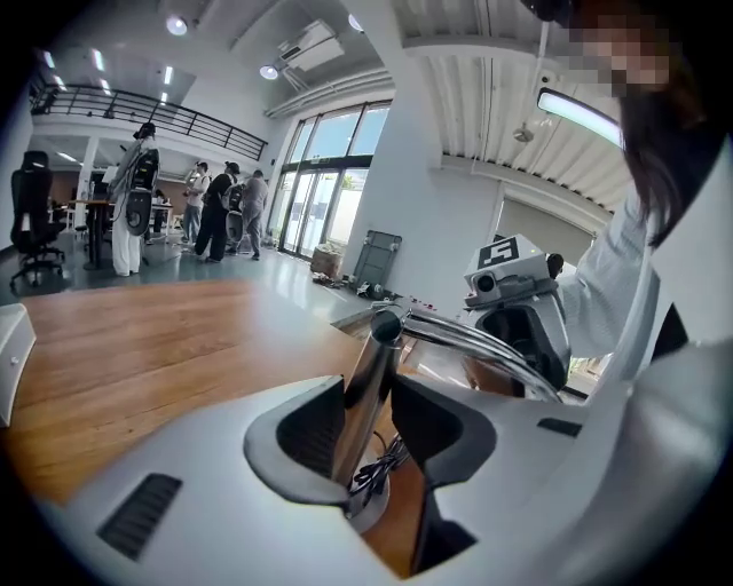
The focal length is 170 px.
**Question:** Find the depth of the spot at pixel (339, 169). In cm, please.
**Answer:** 351.2

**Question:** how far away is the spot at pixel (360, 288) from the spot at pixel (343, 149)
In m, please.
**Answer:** 3.465

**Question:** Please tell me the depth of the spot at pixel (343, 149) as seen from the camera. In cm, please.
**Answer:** 342.4

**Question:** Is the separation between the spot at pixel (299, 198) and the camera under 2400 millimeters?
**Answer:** No.

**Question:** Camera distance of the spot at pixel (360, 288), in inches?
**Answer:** 112.5

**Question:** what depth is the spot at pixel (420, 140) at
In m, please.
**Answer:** 2.360

